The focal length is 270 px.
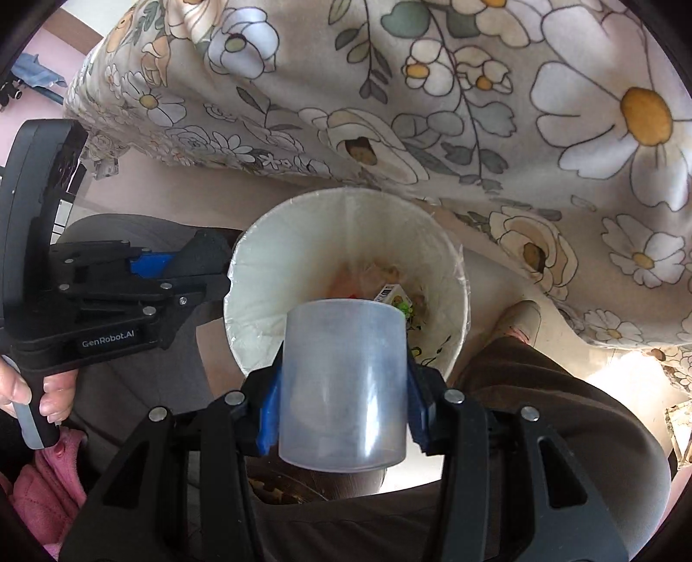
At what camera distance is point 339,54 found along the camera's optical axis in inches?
3.01

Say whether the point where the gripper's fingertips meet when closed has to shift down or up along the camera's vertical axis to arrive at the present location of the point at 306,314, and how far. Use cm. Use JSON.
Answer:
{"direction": "up", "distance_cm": 2.4}

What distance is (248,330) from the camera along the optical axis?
0.967 ft

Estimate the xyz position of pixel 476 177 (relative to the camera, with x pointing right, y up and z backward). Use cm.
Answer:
(6.2, 4.9, -10.5)

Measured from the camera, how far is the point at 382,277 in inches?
17.80

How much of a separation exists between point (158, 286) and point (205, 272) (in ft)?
0.131

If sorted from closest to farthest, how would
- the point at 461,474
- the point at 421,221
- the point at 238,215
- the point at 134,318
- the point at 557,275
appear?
the point at 461,474 → the point at 134,318 → the point at 557,275 → the point at 421,221 → the point at 238,215

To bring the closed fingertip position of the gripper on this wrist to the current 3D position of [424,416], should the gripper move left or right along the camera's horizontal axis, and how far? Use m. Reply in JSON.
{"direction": "right", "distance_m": 0.025}

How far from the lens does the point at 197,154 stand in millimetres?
270

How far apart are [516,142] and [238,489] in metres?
0.133

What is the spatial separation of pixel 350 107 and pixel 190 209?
746 millimetres

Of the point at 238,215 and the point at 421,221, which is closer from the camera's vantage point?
the point at 421,221

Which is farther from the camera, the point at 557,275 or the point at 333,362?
the point at 557,275

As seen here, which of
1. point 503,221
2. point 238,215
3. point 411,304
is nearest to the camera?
point 503,221

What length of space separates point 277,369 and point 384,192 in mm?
185

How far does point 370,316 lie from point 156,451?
85mm

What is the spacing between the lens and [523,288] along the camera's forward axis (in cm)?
43.1

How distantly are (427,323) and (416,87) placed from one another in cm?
31.7

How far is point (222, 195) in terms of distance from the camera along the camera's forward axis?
643 mm

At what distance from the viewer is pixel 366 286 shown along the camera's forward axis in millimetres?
459

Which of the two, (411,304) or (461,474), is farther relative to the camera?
(411,304)

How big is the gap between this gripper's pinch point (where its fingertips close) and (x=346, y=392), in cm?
4.6

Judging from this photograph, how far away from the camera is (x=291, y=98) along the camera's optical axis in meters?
0.111

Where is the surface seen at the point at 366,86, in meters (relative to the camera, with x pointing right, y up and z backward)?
(0.010, 0.081, -0.087)

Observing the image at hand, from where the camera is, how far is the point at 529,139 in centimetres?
6.6

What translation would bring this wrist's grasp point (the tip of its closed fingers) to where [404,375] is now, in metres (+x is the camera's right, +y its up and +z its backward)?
(0.022, 0.001, 0.034)

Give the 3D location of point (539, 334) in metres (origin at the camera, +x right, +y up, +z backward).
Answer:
(0.383, -0.100, -0.406)
